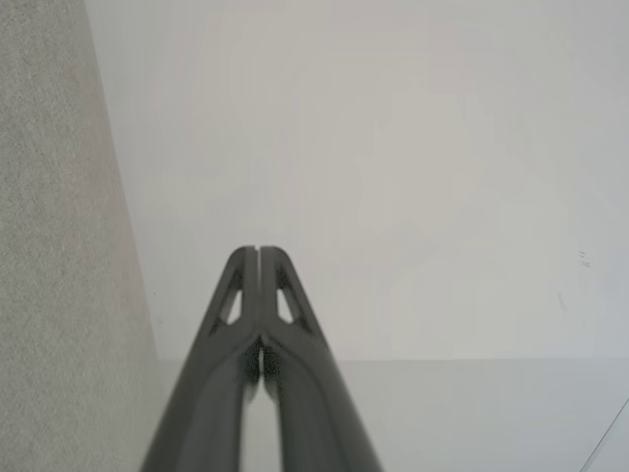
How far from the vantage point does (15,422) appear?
232mm

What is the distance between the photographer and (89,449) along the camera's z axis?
0.330 metres

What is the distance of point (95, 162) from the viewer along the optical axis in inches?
12.79

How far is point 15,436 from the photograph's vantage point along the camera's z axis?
23.3 centimetres

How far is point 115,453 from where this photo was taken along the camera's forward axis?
15.44 inches

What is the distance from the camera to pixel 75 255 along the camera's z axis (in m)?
0.293

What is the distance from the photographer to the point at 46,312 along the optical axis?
256 millimetres
